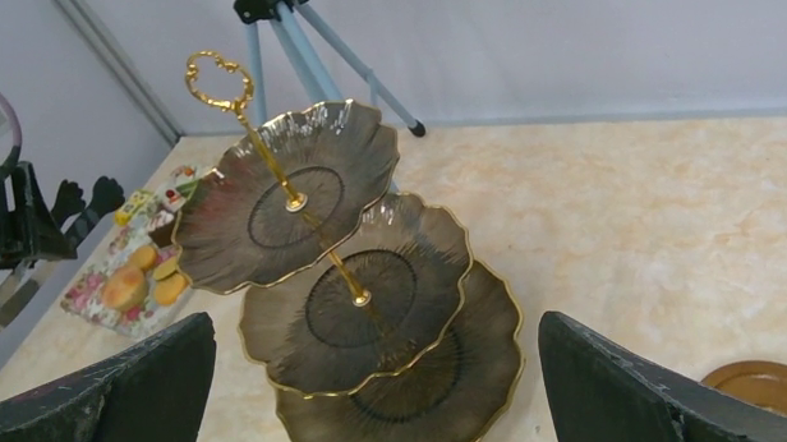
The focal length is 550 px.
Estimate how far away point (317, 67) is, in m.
0.528
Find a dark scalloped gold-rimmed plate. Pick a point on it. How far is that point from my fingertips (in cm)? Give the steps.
Where the fingertips would meet: pixel (376, 323), depth ≈ 14.9 cm
Dark scalloped gold-rimmed plate: pixel (245, 242), depth ≈ 37.8 cm
Ahead = object depth - fingertip depth = 37.8 - 14.9 = 22.9 cm
Right of the fingertips ≈ -9.5 cm
Down from the fingertips ≈ -2.4 cm
Distance = sqrt(ahead^2 + right^2 + down^2) = sqrt(22.9^2 + (-9.5)^2 + (-2.4)^2) = 24.9 cm
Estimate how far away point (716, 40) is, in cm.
59.5
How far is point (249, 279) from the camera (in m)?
0.339
